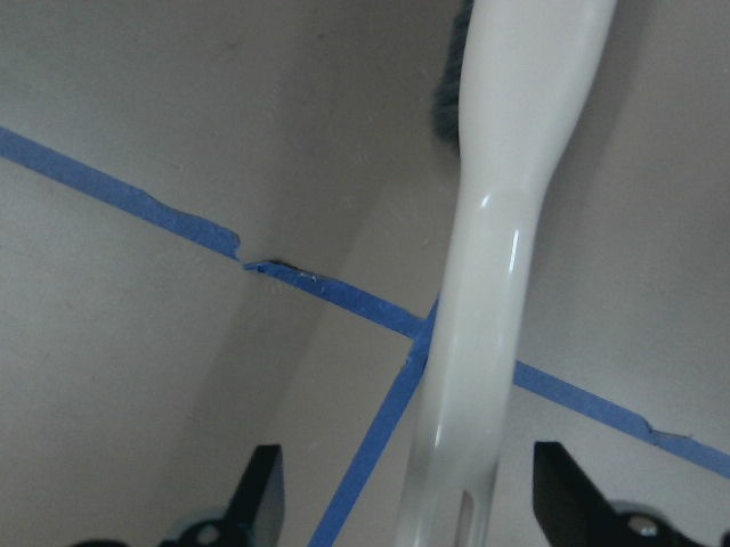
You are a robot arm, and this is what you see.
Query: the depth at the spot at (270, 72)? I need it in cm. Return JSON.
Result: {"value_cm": 19.0}
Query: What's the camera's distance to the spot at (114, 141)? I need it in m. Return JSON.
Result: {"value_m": 0.191}
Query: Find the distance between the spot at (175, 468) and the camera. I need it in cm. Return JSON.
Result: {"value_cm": 22.0}
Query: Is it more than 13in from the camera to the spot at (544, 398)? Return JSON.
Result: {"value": false}
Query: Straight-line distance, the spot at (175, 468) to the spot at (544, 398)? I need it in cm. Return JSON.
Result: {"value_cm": 15.8}
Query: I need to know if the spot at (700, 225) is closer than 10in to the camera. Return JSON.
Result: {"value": true}
